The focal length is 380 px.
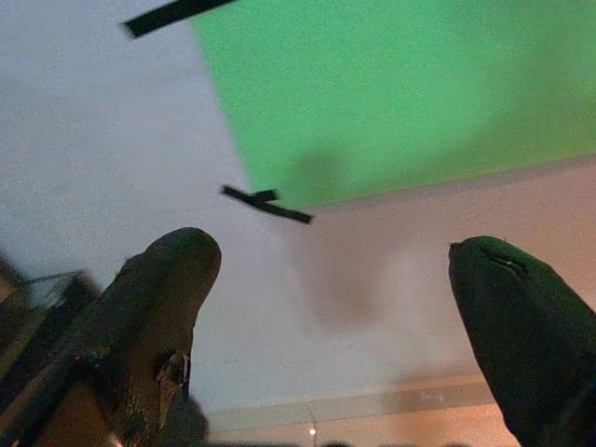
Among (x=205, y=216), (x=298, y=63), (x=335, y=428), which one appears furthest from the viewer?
(x=335, y=428)

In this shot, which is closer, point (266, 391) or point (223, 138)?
point (223, 138)

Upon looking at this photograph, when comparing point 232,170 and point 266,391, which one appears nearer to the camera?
point 232,170

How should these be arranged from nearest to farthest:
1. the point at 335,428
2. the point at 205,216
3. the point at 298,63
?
the point at 298,63, the point at 205,216, the point at 335,428

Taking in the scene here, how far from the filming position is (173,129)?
17.22 inches

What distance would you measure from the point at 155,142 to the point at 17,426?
1.202 feet

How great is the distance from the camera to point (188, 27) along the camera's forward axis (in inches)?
14.48

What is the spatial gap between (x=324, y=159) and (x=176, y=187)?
19.4 centimetres

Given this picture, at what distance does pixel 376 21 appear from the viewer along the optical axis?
1.179 ft

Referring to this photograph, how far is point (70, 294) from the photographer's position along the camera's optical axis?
23.49 inches

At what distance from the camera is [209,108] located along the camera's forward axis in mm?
418

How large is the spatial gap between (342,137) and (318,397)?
0.614 metres

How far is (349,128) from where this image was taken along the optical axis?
422 mm

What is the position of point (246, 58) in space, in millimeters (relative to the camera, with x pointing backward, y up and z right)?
(-382, 166, -55)

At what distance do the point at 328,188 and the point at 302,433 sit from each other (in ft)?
1.984

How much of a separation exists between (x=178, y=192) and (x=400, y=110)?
29.1 cm

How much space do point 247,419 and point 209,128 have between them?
0.689 metres

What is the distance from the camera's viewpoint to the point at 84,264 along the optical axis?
1.955 feet

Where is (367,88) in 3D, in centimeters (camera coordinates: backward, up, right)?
(-39.6, 14.1, 6.9)

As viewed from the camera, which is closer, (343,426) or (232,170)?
(232,170)

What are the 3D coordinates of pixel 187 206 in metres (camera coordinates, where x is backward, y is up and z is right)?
(-0.504, 0.022, -0.151)

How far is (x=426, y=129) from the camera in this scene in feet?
1.383

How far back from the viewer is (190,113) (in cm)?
42.4
